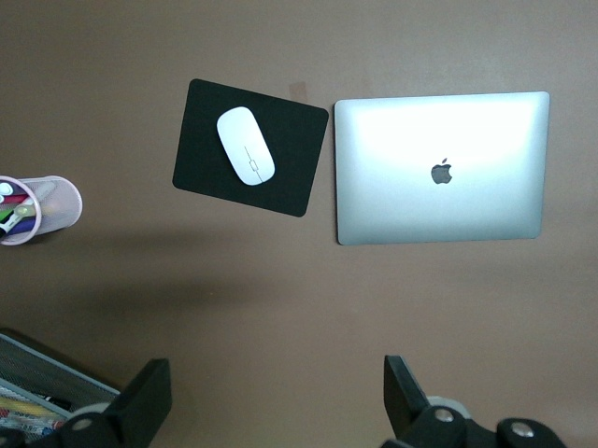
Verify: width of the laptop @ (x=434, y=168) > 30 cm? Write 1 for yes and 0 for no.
0

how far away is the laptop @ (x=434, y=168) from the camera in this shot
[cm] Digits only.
52.4

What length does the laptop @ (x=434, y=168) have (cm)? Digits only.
30.2

